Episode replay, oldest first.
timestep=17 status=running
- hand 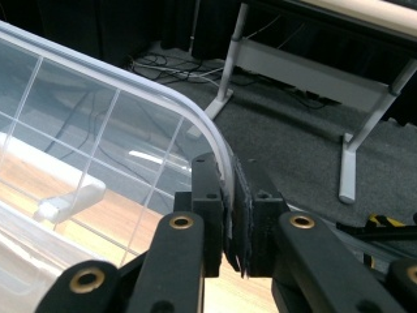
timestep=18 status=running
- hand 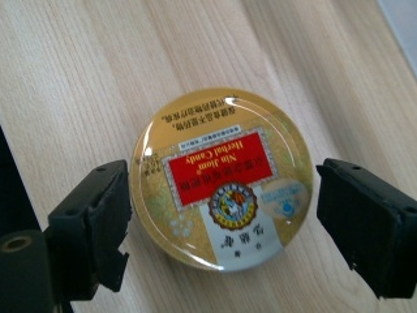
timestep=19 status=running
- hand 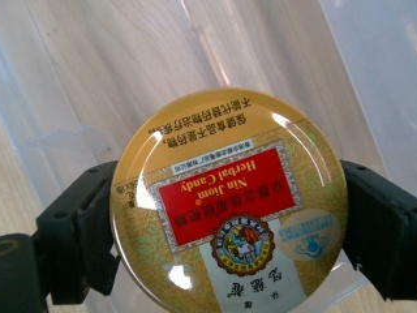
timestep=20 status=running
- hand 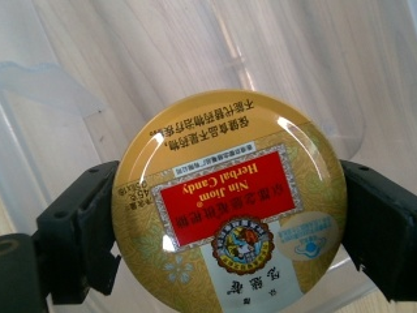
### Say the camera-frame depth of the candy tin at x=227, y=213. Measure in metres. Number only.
0.08

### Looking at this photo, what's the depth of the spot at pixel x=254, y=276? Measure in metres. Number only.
0.08

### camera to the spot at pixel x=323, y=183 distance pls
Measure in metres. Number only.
0.08

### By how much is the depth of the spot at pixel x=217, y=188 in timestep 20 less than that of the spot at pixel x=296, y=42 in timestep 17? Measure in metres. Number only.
1.48

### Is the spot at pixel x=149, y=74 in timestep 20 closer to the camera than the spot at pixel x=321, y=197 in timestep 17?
yep

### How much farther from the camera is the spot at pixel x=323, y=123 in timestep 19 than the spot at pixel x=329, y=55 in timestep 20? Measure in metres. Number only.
0.03

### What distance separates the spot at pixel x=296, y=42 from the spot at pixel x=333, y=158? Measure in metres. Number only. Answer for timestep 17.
0.66

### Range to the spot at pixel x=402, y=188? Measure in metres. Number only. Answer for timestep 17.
1.44

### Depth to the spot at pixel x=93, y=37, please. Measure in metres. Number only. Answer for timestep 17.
1.33

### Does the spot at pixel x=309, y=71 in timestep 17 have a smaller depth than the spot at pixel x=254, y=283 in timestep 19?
nope

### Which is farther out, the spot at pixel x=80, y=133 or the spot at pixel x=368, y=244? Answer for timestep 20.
spot at pixel x=80, y=133

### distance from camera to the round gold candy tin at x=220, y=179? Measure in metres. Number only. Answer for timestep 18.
0.11

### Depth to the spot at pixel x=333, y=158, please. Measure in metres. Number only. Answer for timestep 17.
1.50

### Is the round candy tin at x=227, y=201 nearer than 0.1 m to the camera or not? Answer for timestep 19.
yep

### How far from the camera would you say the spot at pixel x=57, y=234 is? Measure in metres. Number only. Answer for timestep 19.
0.06

